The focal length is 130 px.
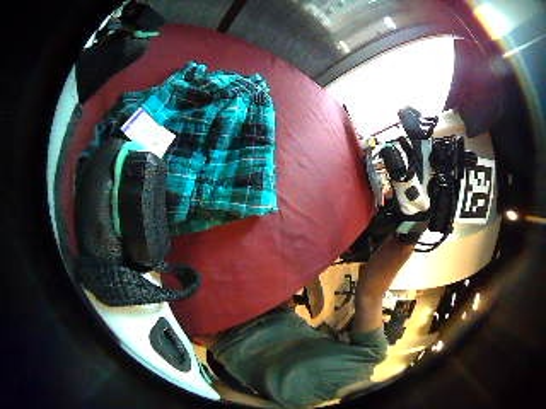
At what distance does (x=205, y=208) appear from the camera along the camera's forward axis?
6.01 inches

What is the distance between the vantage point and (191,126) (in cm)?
14.0
